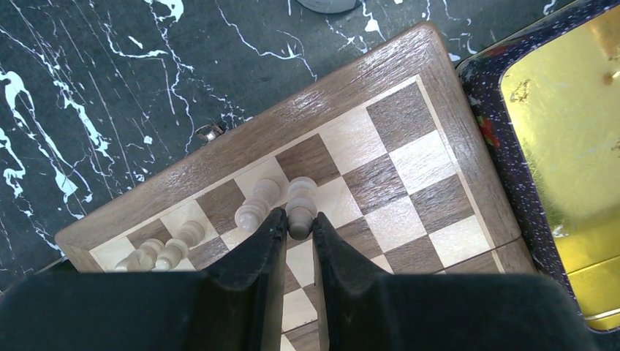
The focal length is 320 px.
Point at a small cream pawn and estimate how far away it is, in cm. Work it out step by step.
Location: (190, 235)
Endpoints: (168, 239), (186, 256)
Size in pixels = sqrt((186 - 168)**2 + (256 - 239)**2) = 25 px
Physical size ~ 1.5 cm
Depth = focal length * physical size / size in pixels = 320 * 1.5 / 25 = 19.2 cm
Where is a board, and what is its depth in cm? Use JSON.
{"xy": [373, 133], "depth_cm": 18.5}
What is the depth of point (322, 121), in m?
0.185
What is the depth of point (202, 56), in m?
0.204
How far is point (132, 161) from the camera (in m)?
0.229
